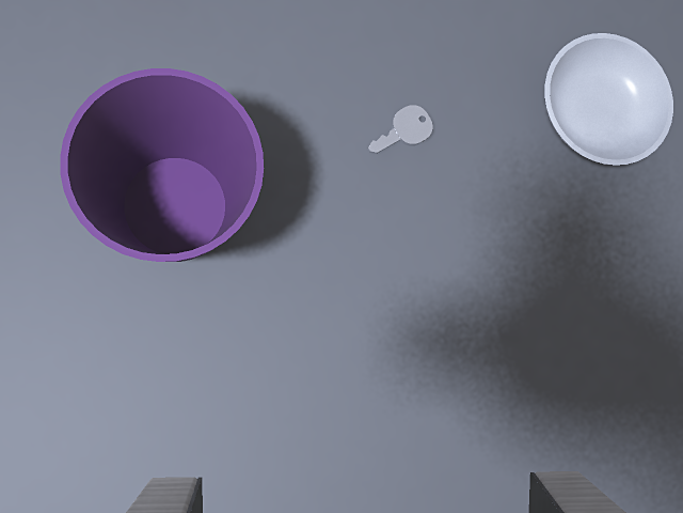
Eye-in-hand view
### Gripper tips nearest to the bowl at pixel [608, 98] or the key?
the key

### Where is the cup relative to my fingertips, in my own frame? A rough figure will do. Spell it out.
eight centimetres left / five centimetres up / twenty-eight centimetres forward

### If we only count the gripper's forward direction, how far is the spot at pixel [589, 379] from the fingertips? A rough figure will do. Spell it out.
twenty-eight centimetres

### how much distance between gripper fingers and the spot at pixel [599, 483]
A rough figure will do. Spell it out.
thirty-two centimetres

